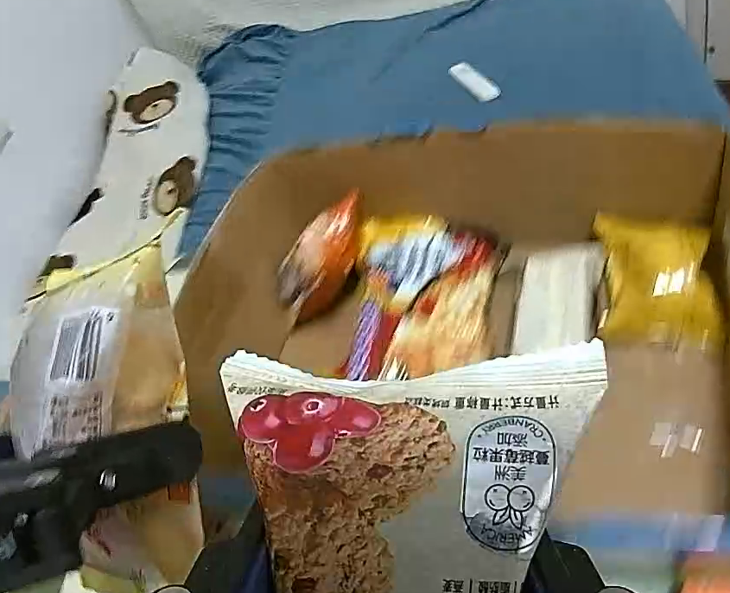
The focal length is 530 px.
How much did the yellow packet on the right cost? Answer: I can't tell its price from the photo.
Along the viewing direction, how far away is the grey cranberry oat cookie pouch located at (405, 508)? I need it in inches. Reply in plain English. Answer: Close to 3.4in.
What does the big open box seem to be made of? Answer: Brown cardboard
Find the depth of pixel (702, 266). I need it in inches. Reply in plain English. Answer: The camera is 11.4in from pixel (702, 266).
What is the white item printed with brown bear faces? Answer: Seems to be a pillow or bedding
